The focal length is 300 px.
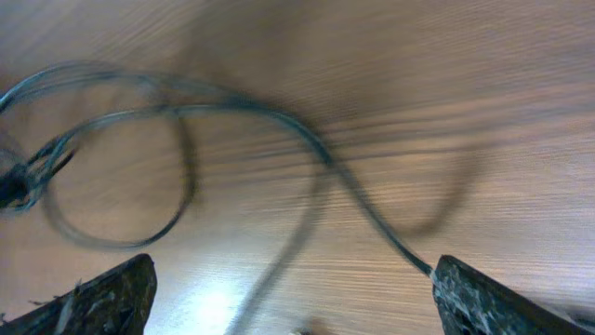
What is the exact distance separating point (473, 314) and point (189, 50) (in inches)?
11.87

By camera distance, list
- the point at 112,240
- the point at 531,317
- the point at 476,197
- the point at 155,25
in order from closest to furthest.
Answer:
the point at 531,317 → the point at 476,197 → the point at 155,25 → the point at 112,240

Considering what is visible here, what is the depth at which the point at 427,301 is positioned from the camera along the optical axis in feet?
0.610

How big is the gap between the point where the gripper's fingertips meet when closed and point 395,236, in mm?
120

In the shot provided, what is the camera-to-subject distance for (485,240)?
170 mm

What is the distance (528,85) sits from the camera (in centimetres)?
15.9

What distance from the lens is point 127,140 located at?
34.8cm

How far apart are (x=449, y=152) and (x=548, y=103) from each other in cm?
5.2

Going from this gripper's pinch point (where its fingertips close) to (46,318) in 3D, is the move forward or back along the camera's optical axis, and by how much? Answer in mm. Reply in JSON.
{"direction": "back", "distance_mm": 35}

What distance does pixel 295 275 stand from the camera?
23.5 centimetres

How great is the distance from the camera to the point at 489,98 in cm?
16.8

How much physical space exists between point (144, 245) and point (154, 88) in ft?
0.565

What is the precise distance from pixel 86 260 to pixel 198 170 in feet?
0.824

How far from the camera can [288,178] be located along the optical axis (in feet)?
0.774

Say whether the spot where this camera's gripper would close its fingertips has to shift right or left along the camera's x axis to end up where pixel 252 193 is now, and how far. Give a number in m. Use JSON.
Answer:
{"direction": "left", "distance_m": 0.036}

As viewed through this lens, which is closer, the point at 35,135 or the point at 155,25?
the point at 155,25

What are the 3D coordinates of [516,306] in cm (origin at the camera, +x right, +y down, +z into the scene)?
(4.8, 3.0, 6.5)

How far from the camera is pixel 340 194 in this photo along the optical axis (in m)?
0.214

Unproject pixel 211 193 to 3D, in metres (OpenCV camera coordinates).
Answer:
(-0.077, 0.025, 0.280)

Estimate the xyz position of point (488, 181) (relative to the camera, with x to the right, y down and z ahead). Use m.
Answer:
(0.109, 0.009, 0.169)

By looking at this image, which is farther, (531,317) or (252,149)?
(252,149)

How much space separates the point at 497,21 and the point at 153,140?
0.312 m

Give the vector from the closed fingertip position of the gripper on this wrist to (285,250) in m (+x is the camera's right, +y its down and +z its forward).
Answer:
(-0.007, 0.032, 0.144)

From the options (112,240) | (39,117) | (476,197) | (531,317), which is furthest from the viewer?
(39,117)

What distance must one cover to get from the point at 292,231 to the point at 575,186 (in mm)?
171

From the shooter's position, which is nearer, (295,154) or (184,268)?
(295,154)

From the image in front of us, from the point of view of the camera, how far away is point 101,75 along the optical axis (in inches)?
14.77
